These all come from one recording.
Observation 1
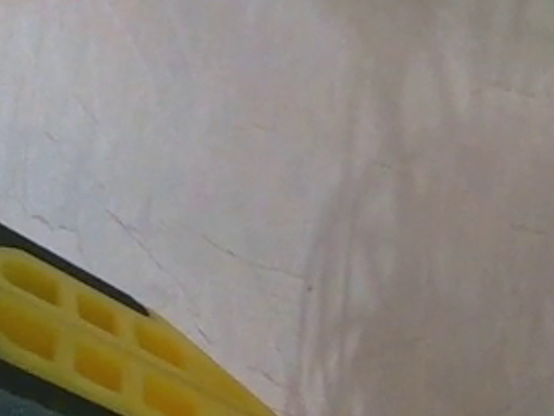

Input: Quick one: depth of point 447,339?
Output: Roughly 16.4cm
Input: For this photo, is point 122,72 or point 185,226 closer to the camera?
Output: Point 185,226
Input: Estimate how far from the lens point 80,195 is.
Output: Roughly 27.1cm
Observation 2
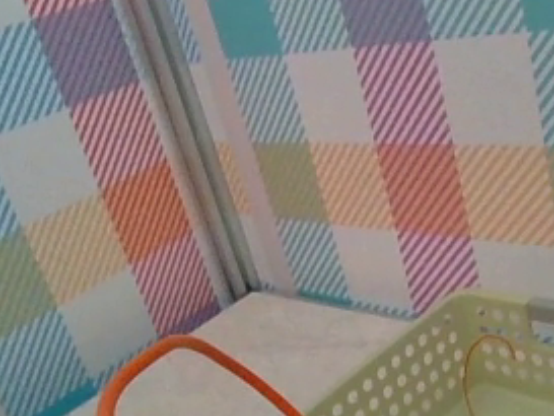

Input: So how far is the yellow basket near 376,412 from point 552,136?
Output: Roughly 24.3cm
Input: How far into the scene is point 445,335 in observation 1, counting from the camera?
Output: Roughly 16.5cm
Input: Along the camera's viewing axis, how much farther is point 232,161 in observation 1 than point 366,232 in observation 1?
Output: Roughly 3.8cm
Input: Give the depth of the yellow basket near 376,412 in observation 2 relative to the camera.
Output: Roughly 53.6cm
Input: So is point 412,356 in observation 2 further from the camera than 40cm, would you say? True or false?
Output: True
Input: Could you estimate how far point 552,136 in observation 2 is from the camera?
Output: Roughly 58.1cm
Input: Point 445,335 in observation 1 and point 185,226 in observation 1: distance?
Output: Roughly 9.3cm
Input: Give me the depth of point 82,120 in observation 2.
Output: Roughly 83.3cm
